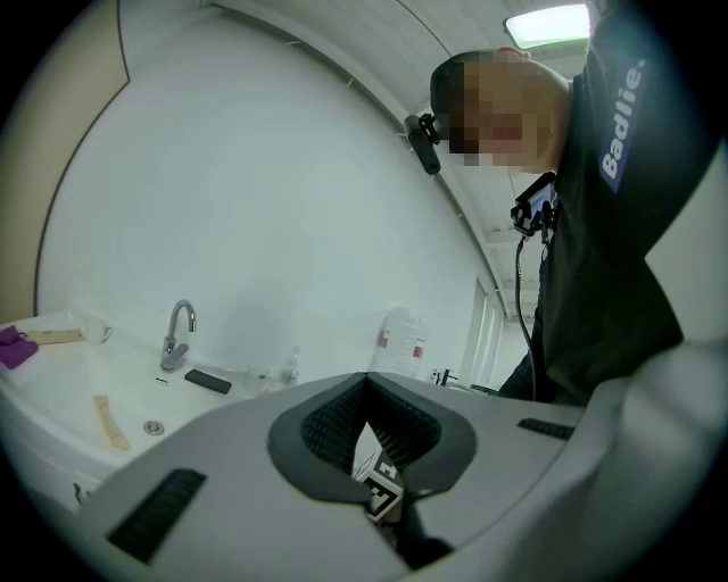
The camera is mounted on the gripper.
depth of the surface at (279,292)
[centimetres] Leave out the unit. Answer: 68.7
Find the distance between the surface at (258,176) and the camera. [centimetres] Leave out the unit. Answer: 59.7
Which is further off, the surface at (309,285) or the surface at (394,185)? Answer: surface at (394,185)
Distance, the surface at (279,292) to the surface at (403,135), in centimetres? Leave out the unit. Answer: 168.7
